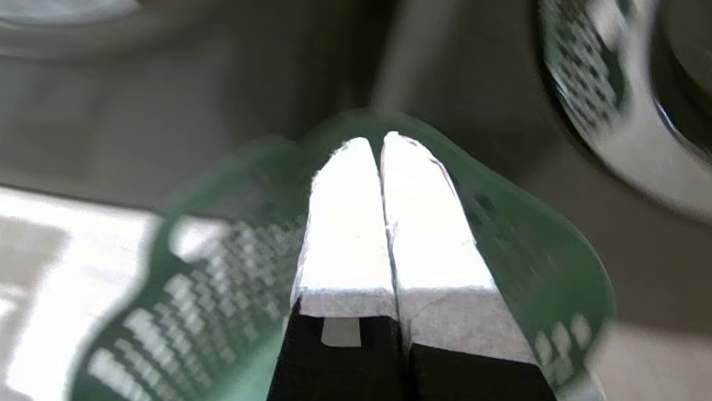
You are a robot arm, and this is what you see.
The camera sees the surface at x=543, y=269 at a depth of 55 centimeters.
Between the surface at x=667, y=380 and the surface at x=244, y=331, the distance is 52 centimeters.
The camera depth at the surface at x=630, y=367 is 76 centimeters.
The picture puts the surface at x=667, y=380 at a depth of 76 centimeters.
The range from the camera to the surface at x=239, y=252 is 52 centimeters.
A string stretched from the surface at x=543, y=269 to the surface at x=688, y=384 would measure 36 centimeters.
Looking through the camera, the surface at x=688, y=384 is about 76 centimeters away.
